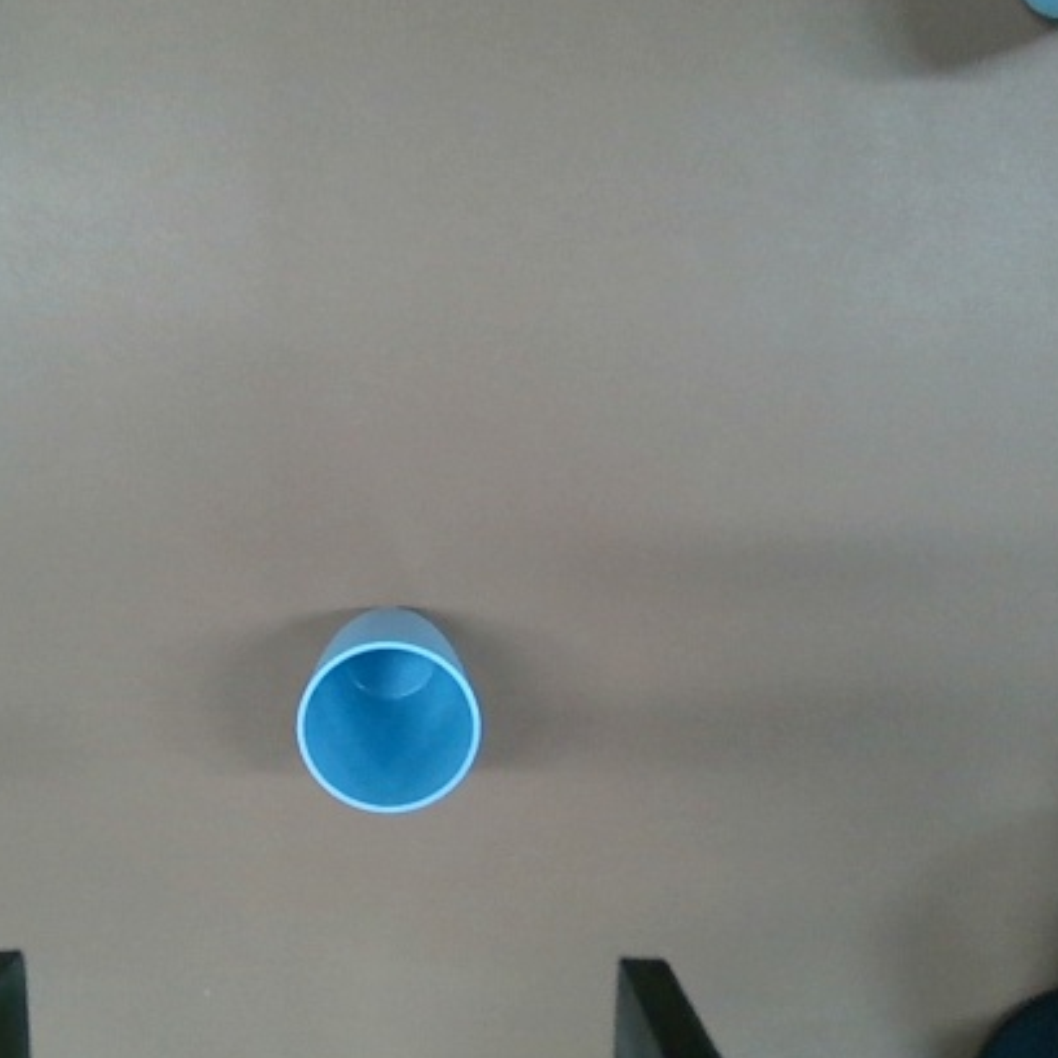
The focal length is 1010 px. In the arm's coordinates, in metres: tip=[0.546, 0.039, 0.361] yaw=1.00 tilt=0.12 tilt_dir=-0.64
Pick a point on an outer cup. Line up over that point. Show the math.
Outer cup: at (386, 704)
Going straight down, the gripper lands at: (374, 565)
Gap right in the image ~ 0.005 m
Gap up in the image ~ -0.073 m
Image right, in the arm's axes = (cos(yaw), sin(yaw)) = (cos(1.00), sin(1.00)) = (0.540, 0.841)
Image up, in the arm's axes = (-sin(yaw), cos(yaw)) = (-0.841, 0.540)
Move = gap right * image right + gap up * image up = 0.005 * (0.540, 0.841) + (-0.073) * (-0.841, 0.540) = (0.064, -0.035) m
New position = tip + move = (0.546, 0.039) + (0.064, -0.035) = (0.610, 0.004) m
Length of the move = sqrt(0.064**2 + (-0.035)**2) = 0.073 m
Lined up before the move (within 0.02 m)? 0.073 >= 0.02, so no
